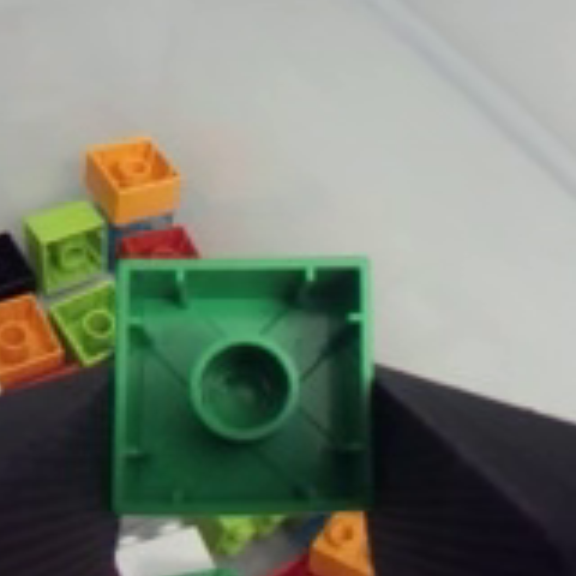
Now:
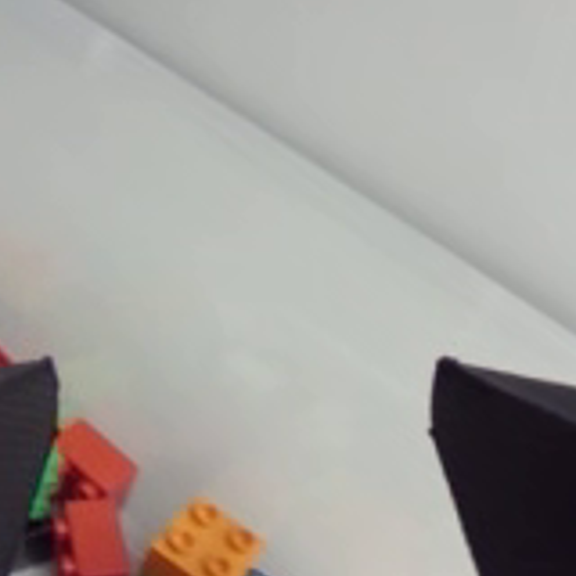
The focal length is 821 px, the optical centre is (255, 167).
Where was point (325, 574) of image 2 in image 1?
hidden
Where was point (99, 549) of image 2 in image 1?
hidden
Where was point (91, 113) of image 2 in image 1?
[304, 17]
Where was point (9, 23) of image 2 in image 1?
out of view
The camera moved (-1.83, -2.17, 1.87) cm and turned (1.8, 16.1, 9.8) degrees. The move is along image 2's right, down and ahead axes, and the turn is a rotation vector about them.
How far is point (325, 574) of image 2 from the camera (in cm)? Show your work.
In image 1: hidden, so can't triangulate
Depth: about 26.5 cm
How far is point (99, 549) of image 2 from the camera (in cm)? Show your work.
In image 1: hidden, so can't triangulate
Depth: about 26.2 cm
